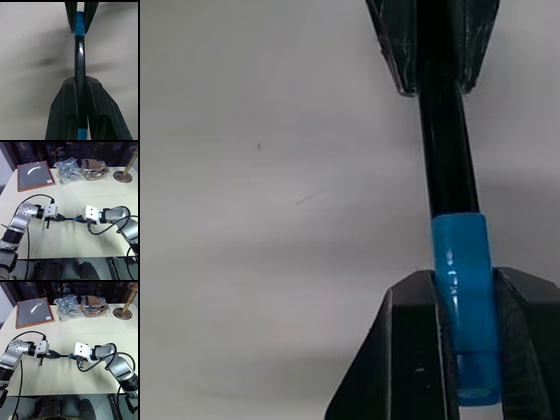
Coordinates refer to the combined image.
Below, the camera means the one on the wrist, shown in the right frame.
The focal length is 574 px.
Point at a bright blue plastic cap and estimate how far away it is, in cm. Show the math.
Location: (460, 260)
Edge pixels: (459, 213), (476, 406)
Apparent size = √((476 − 459)² + (406 − 213)²) = 194 px
Actual size ≈ 3.3 cm
Distance = focal length × actual size / apparent size = 574 × 3.3 / 194 = 9.8 cm
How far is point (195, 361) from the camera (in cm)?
16.3
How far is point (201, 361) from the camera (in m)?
0.163
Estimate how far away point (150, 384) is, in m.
0.158
